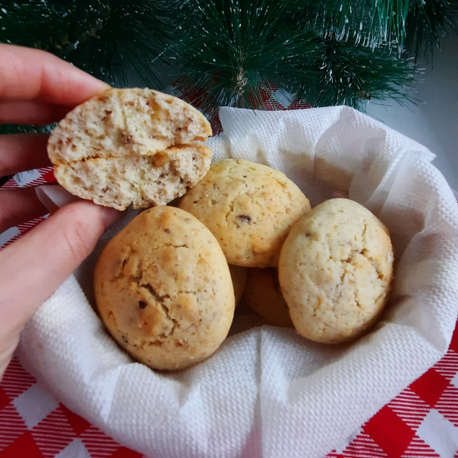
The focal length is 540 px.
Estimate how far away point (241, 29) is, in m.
0.214
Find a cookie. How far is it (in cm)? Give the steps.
Pixel: (130, 149)
Edges: (49, 154), (209, 149)
Size in pixels = √((209 − 49)² + (154 − 149)²) = 160 px
Physical size ≈ 5.5 cm
Distance = focal length × physical size ÷ size in pixels = 540 × 5.5 ÷ 160 = 18.6 cm
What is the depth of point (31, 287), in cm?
16.6
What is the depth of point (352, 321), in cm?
18.3
